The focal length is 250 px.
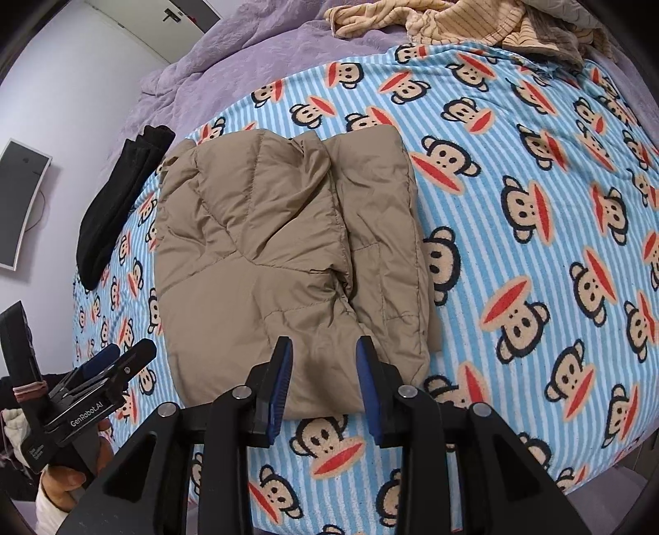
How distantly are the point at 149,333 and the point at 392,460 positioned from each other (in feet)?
1.367

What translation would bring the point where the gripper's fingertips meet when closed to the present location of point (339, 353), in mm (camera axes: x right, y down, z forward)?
(8, 4, 7)

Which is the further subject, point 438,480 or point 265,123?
point 265,123

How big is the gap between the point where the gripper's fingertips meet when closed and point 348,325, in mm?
23

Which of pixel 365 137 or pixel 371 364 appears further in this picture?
pixel 365 137

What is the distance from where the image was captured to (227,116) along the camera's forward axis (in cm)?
39.8

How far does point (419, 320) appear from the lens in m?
0.142

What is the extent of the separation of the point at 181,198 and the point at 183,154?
0.072m

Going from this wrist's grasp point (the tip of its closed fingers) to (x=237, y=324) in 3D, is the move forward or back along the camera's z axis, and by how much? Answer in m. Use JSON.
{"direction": "forward", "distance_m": 0.039}

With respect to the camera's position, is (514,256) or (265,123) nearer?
(514,256)

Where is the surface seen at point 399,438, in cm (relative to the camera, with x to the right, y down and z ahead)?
(2.3, 4.7, 6.3)

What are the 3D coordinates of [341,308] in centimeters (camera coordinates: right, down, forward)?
(1.2, 1.7, 15.7)

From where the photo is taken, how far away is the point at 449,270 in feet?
0.747

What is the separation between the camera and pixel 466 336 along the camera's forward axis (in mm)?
208

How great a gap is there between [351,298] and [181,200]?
0.207 m

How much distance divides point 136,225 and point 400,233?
0.564 metres

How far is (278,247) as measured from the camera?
18.4 cm

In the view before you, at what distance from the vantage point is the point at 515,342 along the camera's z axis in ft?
0.621

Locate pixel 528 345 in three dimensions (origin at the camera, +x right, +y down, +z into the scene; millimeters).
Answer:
(203, 64, 183)

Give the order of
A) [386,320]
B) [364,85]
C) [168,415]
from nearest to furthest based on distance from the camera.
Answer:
[168,415]
[386,320]
[364,85]

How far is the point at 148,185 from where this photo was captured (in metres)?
0.446

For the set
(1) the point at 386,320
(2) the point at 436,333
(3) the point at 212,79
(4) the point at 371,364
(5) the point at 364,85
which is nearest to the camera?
(4) the point at 371,364

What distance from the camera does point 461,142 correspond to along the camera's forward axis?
0.245 metres

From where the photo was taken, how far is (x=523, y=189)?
0.208 m

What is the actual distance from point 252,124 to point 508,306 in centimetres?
46.3

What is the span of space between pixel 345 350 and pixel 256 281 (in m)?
0.082

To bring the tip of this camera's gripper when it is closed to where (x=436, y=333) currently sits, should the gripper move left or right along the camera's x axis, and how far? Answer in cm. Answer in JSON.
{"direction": "right", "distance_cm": 9.2}
